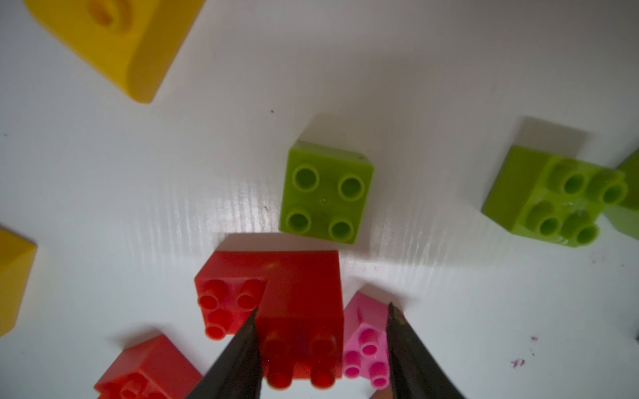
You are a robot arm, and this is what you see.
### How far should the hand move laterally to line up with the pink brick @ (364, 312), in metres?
Right 0.019 metres.

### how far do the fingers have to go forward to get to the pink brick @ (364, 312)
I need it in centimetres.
1.3 centimetres.

